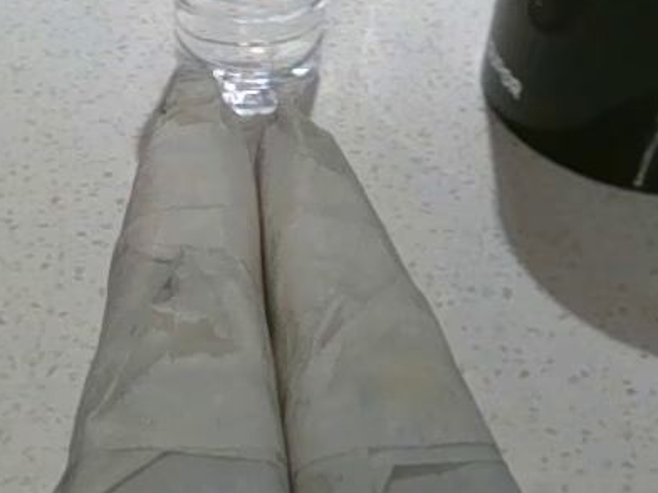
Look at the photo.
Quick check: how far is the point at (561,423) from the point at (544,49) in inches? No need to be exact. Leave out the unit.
6
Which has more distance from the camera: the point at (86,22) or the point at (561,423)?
point at (86,22)
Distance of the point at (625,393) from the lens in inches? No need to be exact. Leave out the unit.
15
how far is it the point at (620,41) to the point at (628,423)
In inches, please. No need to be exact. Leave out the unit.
5
